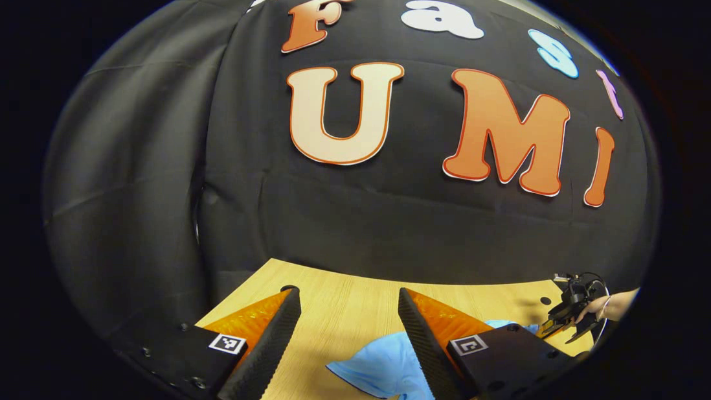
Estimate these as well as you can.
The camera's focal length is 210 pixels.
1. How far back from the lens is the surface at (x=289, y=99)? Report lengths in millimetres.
approx. 543 mm
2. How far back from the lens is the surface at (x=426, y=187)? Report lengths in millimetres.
approx. 463 mm
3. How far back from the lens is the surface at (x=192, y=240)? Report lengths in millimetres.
approx. 453 mm
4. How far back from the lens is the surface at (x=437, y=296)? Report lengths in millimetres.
approx. 492 mm
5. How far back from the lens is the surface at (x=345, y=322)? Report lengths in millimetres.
approx. 406 mm
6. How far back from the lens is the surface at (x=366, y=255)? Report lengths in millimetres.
approx. 579 mm
